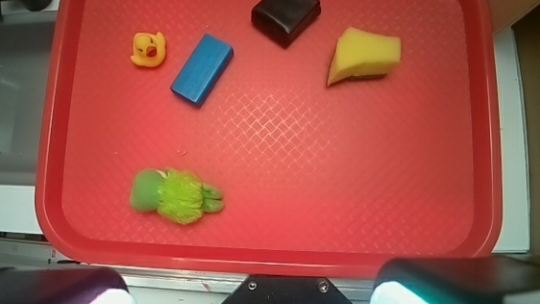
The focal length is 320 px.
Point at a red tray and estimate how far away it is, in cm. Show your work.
Location: (333, 179)
Endpoints: (46, 100), (497, 120)
Size in the image = √((497 - 46)² + (120 - 100)²) = 451 px
Physical size ≈ 46.3 cm
Distance = focal length · physical size / size in the image = 320 · 46.3 / 451 = 32.9 cm
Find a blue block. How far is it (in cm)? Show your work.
Location: (203, 70)
Endpoints: (187, 59), (216, 78)
Size in the image = √((216 - 187)² + (78 - 59)²) = 35 px
Physical size ≈ 3.7 cm
Distance = focal length · physical size / size in the image = 320 · 3.7 / 35 = 33.8 cm
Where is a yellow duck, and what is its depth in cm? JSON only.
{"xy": [148, 48], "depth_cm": 32.5}
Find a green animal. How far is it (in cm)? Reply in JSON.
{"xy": [177, 195], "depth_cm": 29.9}
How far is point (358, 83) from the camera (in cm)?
32.8
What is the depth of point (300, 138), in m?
0.324
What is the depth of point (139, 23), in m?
0.337
